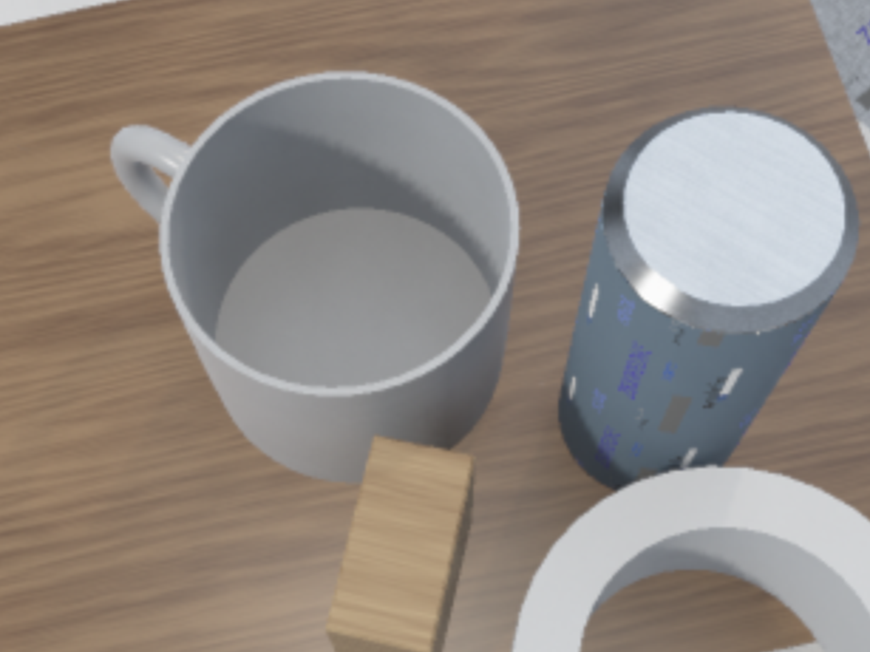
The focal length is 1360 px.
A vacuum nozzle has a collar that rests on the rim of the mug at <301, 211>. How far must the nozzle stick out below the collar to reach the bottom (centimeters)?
7cm
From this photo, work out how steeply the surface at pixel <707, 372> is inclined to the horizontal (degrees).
90 degrees
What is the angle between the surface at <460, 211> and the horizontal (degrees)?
89 degrees
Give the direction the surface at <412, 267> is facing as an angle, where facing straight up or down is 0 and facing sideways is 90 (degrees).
0 degrees
